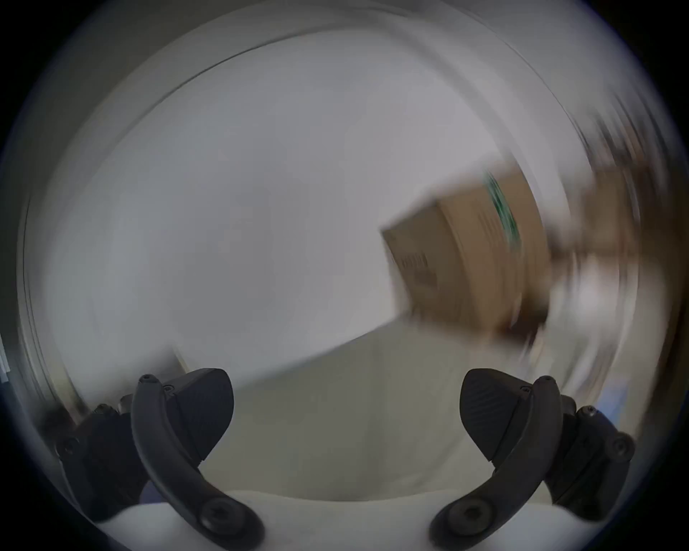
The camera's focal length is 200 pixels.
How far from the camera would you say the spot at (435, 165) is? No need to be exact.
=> Approximately 1.15 meters.
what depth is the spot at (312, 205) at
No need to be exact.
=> Roughly 1.11 meters from the viewpoint.
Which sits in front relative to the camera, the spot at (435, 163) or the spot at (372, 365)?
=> The spot at (372, 365) is closest.
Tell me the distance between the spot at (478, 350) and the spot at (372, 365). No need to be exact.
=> Around 0.44 meters, point to point.
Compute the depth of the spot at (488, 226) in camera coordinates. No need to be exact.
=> Close to 0.54 meters.
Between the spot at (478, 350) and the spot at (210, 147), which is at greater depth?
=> The spot at (210, 147) is farther.
